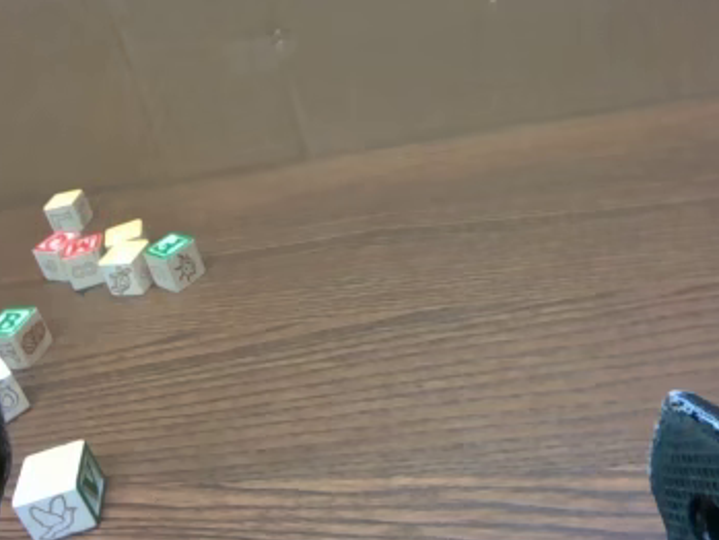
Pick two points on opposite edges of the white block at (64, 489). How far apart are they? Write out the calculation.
Real size ≈ 4.2 cm
Edge pixels: (13, 507), (103, 477)
Apparent size = √((103 − 13)² + (507 − 477)²) = 95 px
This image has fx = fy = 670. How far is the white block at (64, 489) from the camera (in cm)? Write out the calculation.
Distance from the camera = focal length × real size / apparent size = 670 × 4.2 / 95 = 29.6 cm
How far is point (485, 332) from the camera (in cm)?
37.4
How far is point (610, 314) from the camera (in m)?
0.36
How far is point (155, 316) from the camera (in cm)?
46.9
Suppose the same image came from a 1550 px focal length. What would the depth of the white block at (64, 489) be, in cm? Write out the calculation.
Distance from the camera = focal length × real size / apparent size = 1550 × 4.2 / 95 = 68.5 cm
